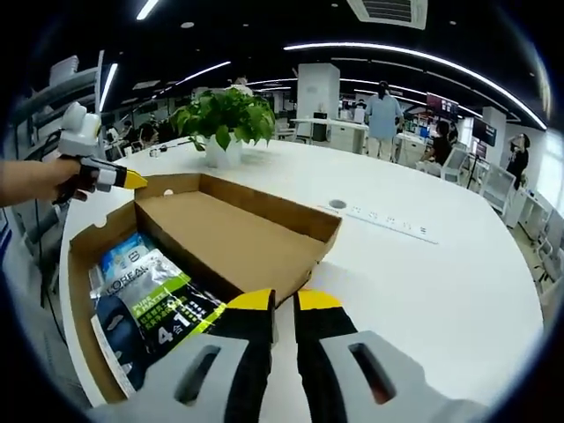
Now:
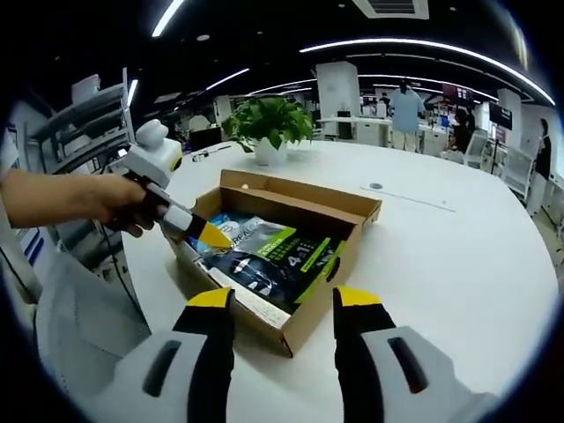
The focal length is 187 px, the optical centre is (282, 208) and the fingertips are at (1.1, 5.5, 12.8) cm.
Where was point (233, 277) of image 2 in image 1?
[107, 335]
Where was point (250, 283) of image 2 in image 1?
[116, 351]
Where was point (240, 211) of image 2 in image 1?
[153, 235]
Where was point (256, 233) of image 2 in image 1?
[145, 275]
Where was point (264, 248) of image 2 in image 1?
[142, 303]
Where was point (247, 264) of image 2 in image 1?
[119, 323]
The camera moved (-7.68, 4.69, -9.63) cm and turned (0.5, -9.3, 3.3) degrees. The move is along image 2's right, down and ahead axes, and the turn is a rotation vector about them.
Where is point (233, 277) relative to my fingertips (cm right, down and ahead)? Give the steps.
Same point in image 1: (107, 335)
Lens distortion: too large to triangulate
Depth by eye ≈ 19.2 cm
Right of the camera ≈ -5.4 cm
Down from the camera ≈ 7.6 cm
From the fingertips = (right, down, depth) − fingertips = (-5.4, 7.6, 19.2) − (1.1, 5.5, 12.8) = (-6.5, 2.1, 6.4) cm
If I closed now, would that point be between the fingertips? no
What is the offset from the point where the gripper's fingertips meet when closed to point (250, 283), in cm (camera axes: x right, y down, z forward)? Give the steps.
Same point in image 1: (116, 351)
Lens distortion: too large to triangulate
Depth by eye ≈ 18.2 cm
Right of the camera ≈ -3.4 cm
Down from the camera ≈ 7.9 cm
From the fingertips = (right, down, depth) − fingertips = (-3.4, 7.9, 18.2) − (1.1, 5.5, 12.8) = (-4.5, 2.4, 5.4) cm
If I closed now, would that point be between the fingertips? no
